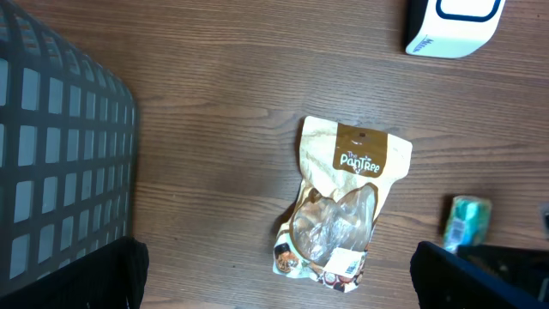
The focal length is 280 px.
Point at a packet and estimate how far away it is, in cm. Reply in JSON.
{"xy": [467, 221], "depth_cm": 36.7}
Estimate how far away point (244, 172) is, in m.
0.395
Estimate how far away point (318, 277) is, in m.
0.369
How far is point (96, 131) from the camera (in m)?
0.268
